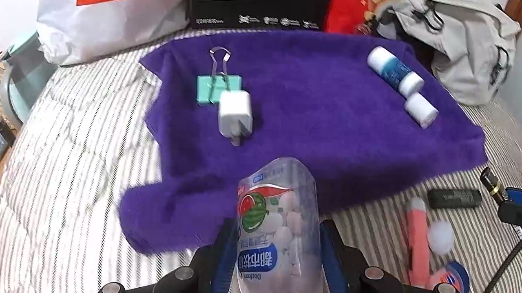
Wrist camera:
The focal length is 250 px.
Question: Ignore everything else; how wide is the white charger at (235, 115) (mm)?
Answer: 27 mm wide.

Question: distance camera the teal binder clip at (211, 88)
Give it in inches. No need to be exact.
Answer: I'd say 9 in.

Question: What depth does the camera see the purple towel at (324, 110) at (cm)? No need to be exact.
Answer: It's roughly 25 cm from the lens.

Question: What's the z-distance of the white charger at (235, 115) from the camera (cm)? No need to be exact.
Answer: Estimated at 19 cm.

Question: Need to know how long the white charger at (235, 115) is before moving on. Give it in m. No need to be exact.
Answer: Roughly 0.05 m.

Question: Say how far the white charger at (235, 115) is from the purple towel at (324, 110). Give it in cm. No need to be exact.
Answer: About 10 cm apart.

